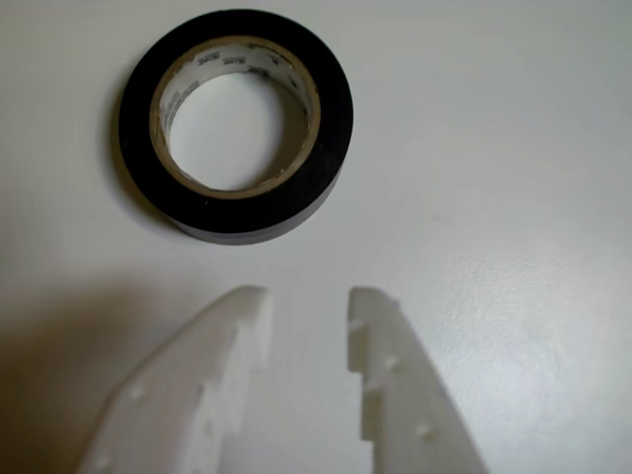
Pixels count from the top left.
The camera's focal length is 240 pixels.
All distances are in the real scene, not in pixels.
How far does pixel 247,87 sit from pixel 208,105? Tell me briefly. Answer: approx 3.0 centimetres
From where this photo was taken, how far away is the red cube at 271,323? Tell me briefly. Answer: I can't see the red cube here.
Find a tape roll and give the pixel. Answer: 248,216
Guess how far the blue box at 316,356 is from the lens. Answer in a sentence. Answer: I don't see the blue box anywhere in the frame.
